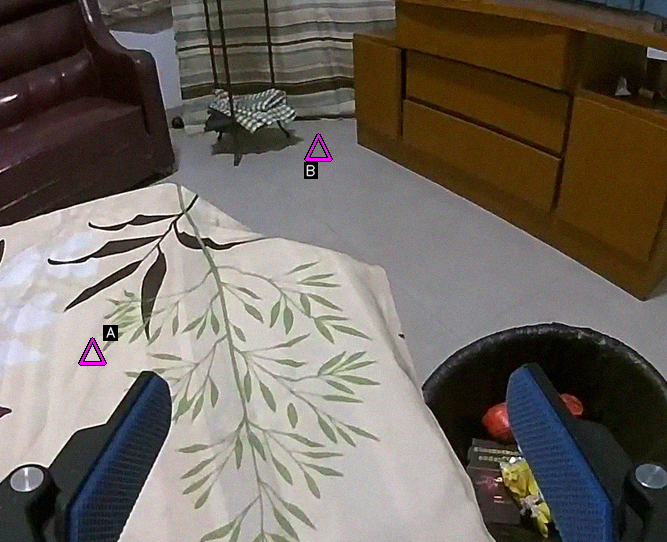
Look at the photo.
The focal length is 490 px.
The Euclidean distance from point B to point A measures 74.3 in.
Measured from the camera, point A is 12.3 in away.
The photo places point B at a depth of 82.6 in.
